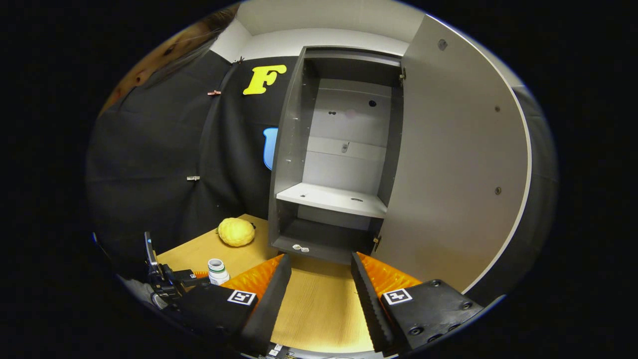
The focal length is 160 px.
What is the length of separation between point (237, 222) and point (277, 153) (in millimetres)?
458

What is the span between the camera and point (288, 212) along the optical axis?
2.091ft

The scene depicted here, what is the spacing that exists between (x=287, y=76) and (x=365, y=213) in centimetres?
101.0

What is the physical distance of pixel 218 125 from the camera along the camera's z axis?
2.887 ft

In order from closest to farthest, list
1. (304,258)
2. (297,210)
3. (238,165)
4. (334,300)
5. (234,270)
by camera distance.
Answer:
(334,300) < (234,270) < (304,258) < (297,210) < (238,165)

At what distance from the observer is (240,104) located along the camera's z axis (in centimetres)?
84.9

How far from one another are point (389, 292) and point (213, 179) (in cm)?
114.1

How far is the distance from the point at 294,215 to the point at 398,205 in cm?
50.1

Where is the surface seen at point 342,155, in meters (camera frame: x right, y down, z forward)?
(0.098, -0.139, 0.685)

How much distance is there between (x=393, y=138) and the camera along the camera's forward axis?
1.751ft

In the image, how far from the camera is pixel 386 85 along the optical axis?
59.8 centimetres

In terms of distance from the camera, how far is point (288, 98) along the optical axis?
1.341ft

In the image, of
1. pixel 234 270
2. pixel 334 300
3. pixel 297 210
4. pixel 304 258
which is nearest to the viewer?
pixel 334 300

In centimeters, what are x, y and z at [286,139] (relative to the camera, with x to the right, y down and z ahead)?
(-10.3, -15.4, 46.9)

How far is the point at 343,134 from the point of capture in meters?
0.67

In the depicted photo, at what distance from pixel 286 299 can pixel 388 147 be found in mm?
744

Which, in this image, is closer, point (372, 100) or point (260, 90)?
point (372, 100)

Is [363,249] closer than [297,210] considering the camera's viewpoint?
Yes

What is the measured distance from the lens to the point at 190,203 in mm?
810

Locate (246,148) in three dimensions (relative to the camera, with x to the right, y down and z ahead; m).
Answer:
(-0.445, -0.237, 0.875)

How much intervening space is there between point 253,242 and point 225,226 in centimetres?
16.8

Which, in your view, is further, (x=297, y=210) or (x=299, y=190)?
(x=297, y=210)

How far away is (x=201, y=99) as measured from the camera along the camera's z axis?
0.72m
